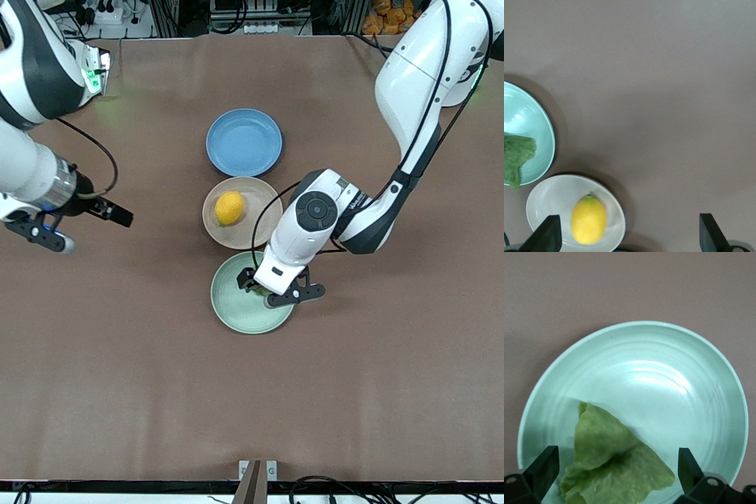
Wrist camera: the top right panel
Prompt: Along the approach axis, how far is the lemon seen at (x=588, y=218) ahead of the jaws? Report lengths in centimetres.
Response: approx. 21.9 centimetres

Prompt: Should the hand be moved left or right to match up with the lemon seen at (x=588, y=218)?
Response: left

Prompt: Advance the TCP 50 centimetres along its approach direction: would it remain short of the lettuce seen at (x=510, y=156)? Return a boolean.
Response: false

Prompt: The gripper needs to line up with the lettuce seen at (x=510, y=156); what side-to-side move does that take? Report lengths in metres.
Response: left: 0.217 metres

